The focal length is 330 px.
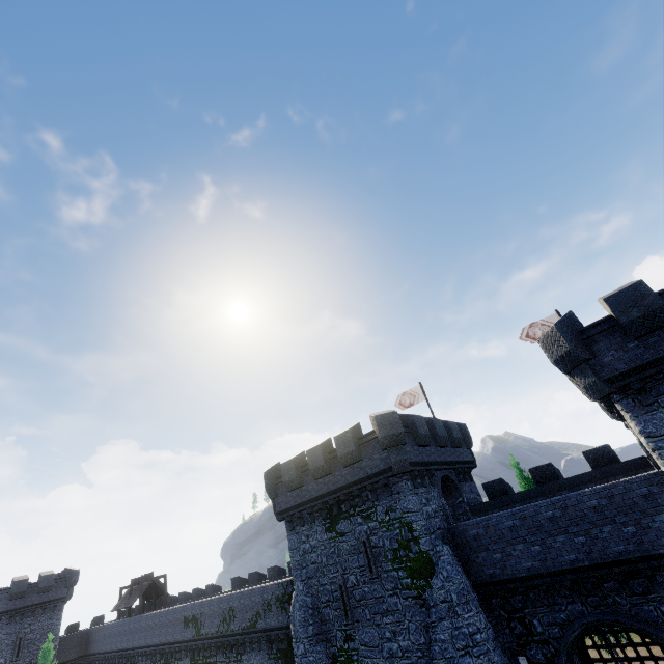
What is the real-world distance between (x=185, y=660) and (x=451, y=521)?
29.8m

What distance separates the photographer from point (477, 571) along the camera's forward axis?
54.5 feet

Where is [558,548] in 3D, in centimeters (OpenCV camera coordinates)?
(1012, 966, 1482)

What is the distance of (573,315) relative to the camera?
14.2m

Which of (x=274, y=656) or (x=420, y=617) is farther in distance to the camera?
(x=274, y=656)

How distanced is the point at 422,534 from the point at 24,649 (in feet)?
168

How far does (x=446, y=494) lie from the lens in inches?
862

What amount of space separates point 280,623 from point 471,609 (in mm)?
15633

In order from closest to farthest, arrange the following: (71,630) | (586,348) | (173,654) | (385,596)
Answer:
(586,348) → (385,596) → (173,654) → (71,630)

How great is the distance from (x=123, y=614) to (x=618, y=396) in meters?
66.0

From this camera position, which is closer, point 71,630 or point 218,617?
point 218,617

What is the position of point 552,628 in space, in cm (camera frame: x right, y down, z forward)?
(971, 1305, 1462)

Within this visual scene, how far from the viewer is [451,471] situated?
22.1m

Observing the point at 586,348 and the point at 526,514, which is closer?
the point at 586,348

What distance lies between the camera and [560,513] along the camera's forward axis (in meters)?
15.1

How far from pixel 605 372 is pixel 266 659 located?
2921 cm

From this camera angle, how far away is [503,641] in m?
15.6

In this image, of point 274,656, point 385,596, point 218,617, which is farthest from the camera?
point 218,617

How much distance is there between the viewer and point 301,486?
69.6 feet

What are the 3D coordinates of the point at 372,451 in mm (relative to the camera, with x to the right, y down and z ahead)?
(2301, 6728, 18641)

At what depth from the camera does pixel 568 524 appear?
14.8 m

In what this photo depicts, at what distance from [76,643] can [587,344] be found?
64.3 metres

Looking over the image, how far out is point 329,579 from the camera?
62.0 ft
